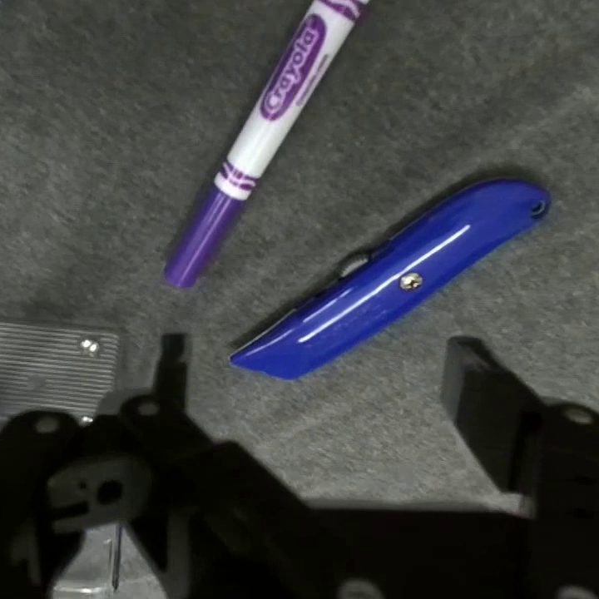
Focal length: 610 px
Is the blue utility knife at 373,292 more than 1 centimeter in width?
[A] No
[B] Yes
B
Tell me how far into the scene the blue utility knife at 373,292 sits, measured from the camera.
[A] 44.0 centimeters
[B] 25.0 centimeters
B
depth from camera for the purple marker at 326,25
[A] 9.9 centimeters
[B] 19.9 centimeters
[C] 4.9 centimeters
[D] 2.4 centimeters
B
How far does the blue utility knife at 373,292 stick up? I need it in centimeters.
1.6 centimeters.
